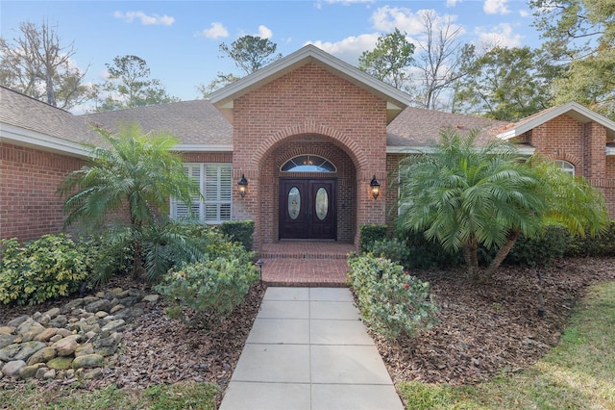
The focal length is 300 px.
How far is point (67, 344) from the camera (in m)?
3.611
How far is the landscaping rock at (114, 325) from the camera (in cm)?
421.1
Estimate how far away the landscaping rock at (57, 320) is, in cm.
431.6
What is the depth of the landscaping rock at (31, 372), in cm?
328.7
